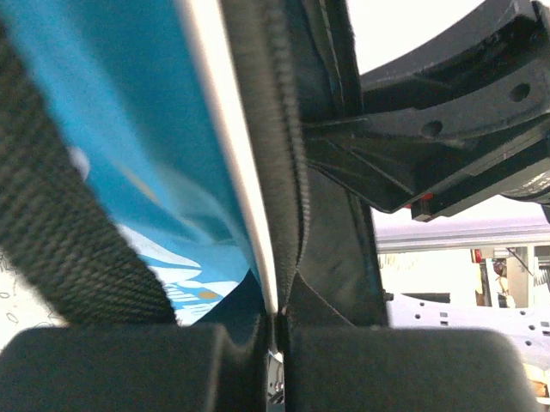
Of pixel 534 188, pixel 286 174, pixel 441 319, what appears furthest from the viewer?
pixel 441 319

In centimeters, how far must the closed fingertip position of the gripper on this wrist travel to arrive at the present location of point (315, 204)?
6.7

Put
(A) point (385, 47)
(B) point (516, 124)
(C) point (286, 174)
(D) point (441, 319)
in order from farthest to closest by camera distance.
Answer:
(A) point (385, 47), (D) point (441, 319), (B) point (516, 124), (C) point (286, 174)

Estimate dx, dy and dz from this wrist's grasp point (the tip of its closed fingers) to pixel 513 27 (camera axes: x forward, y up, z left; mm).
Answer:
(0, 94, -97)

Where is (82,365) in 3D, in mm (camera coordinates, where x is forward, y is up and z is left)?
(32, -14, 17)

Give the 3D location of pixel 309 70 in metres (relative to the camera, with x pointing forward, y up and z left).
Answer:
(0.160, 0.058, -0.015)

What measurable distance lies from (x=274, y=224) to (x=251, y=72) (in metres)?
0.033

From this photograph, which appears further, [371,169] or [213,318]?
[371,169]

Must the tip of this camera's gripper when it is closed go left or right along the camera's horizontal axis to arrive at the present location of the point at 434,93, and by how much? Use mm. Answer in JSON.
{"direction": "right", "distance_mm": 76}

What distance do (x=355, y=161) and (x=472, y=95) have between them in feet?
0.193

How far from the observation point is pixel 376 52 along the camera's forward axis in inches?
21.02

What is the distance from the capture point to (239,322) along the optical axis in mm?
78

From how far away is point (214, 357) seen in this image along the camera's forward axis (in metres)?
0.035

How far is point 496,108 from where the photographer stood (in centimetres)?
13.8

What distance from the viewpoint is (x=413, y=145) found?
6.71 inches

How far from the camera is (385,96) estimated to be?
0.182 m

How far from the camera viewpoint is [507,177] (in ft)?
0.512

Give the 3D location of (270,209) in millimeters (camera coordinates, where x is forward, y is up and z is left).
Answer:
(79, -1, 1)

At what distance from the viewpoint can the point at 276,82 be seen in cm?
6.6

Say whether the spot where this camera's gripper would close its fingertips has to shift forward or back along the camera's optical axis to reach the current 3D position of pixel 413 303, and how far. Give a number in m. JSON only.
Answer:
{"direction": "forward", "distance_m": 0.305}

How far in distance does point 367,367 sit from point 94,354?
24mm

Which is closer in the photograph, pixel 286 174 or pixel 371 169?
pixel 286 174

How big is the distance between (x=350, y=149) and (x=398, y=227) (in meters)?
0.724

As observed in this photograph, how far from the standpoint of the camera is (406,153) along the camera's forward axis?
0.175 meters

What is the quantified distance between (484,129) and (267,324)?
0.116 meters

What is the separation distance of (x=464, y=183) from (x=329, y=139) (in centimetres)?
6.9

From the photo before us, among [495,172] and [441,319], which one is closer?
[495,172]
